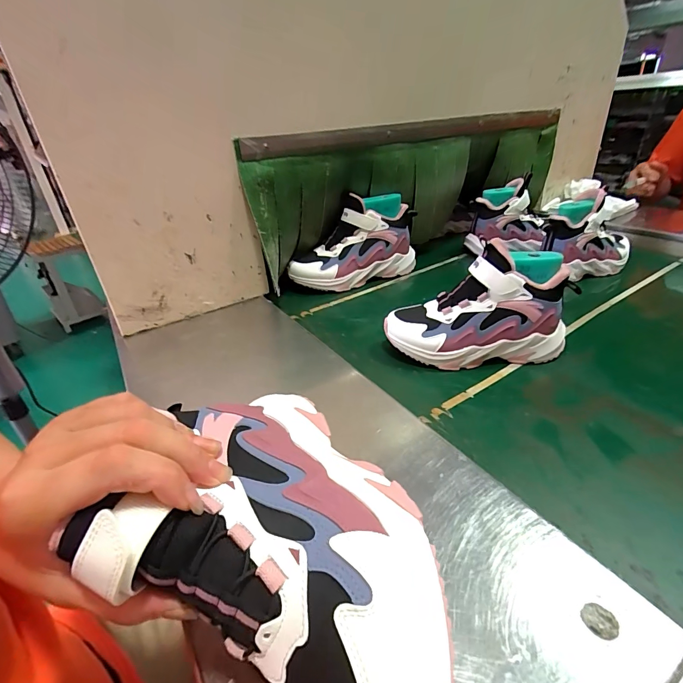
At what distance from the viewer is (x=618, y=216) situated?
35.24 inches

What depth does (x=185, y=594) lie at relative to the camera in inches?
6.81

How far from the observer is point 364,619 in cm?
15.2

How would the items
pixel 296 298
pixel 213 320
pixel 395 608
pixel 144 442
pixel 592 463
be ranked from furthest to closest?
pixel 296 298 → pixel 213 320 → pixel 592 463 → pixel 144 442 → pixel 395 608

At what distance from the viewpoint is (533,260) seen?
45.9cm

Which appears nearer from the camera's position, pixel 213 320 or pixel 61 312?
pixel 213 320

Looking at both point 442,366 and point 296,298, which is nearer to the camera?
point 442,366

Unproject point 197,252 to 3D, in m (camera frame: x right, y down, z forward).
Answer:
(-0.219, -0.136, 0.576)

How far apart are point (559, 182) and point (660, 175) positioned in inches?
8.98

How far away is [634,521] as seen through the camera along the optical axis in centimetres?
30.3

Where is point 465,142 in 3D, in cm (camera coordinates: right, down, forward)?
(25.5, -41.0, 78.3)

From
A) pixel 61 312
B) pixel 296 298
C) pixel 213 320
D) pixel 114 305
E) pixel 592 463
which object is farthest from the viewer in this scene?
pixel 61 312

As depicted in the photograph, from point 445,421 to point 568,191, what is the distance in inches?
36.44

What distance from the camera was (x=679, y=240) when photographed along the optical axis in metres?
0.791

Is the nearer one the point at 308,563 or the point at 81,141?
the point at 308,563

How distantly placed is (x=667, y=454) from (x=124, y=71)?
2.539ft

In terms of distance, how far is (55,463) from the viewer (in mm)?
171

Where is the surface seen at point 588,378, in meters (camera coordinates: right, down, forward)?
(0.297, 0.044, 0.456)

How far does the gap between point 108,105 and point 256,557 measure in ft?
2.216

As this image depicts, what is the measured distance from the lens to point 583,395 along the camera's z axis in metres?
0.432

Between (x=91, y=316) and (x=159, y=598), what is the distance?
2.646 m

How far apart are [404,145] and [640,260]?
0.561m

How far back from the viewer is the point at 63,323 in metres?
2.321
